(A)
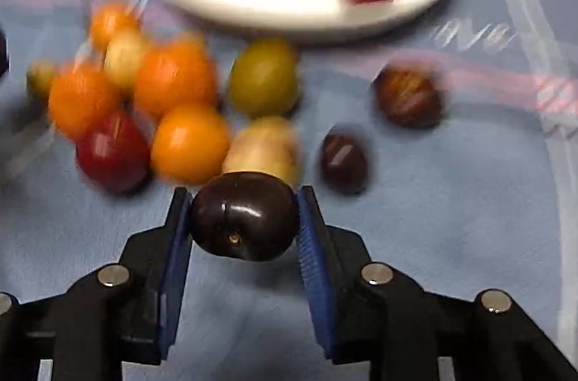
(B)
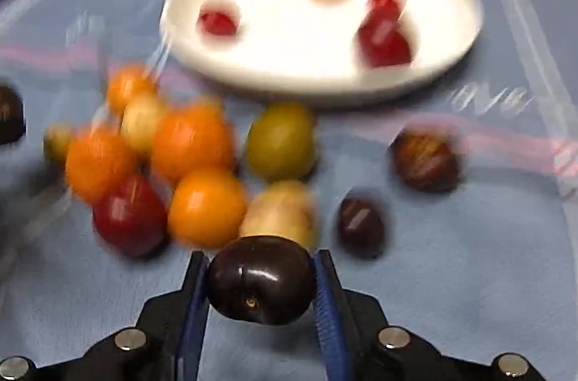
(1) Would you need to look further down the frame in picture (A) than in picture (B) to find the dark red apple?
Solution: No.
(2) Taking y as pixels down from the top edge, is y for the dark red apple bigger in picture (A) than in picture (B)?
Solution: No.
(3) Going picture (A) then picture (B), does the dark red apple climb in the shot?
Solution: No.
